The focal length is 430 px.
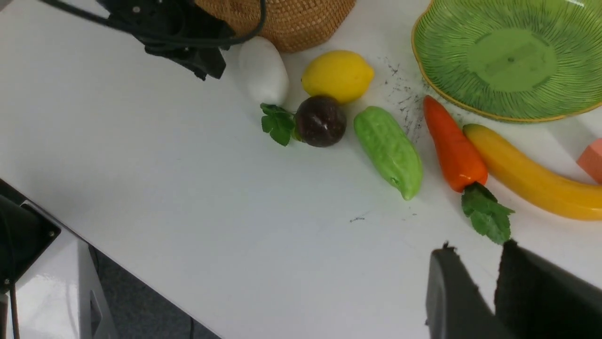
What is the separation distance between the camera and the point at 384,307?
432 millimetres

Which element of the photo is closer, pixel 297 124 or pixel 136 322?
pixel 297 124

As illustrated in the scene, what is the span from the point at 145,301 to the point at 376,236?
97.6 centimetres

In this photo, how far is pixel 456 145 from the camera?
0.47 metres

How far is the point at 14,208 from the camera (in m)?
0.50

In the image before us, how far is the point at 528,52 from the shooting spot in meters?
0.55

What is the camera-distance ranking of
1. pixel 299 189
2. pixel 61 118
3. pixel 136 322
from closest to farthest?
pixel 299 189, pixel 61 118, pixel 136 322

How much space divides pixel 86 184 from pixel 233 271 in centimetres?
25.4

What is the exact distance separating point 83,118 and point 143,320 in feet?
2.50

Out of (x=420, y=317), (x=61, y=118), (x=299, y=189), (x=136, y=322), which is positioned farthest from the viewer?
(x=136, y=322)

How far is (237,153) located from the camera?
55.5 cm

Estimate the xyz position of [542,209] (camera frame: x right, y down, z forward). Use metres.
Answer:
(0.246, 0.034, 0.453)

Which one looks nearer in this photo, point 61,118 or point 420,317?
point 420,317

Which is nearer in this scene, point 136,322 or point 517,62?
point 517,62

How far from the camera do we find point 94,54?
705mm

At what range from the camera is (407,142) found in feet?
1.54

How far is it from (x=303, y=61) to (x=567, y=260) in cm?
40.6

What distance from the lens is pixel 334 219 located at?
0.49 metres

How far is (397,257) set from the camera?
0.45m

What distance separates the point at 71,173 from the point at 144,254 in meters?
0.18

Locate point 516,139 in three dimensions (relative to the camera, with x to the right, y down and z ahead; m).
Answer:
(0.239, -0.044, 0.498)

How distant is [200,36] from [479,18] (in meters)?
0.39

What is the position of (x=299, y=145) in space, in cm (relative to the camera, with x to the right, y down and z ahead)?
(-1.4, -4.0, 54.4)
